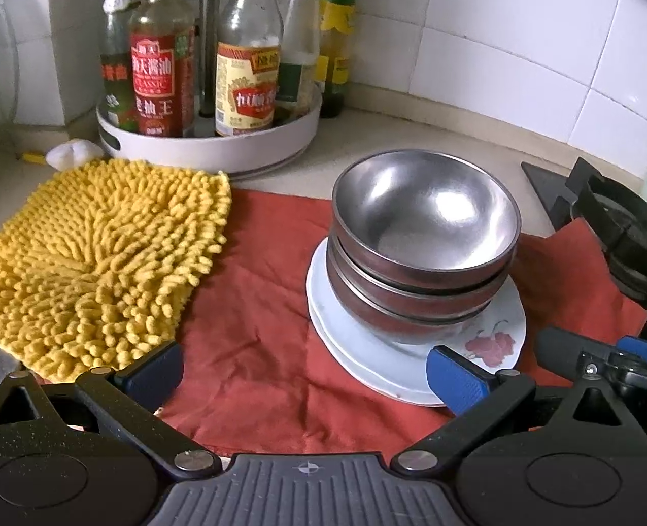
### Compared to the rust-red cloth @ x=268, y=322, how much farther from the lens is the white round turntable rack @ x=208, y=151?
about 8.0 cm

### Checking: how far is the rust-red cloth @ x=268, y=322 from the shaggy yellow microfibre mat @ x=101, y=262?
about 14.9 cm

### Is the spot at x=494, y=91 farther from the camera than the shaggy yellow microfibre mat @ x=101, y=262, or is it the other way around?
the spot at x=494, y=91

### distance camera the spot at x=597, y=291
about 32.1 cm

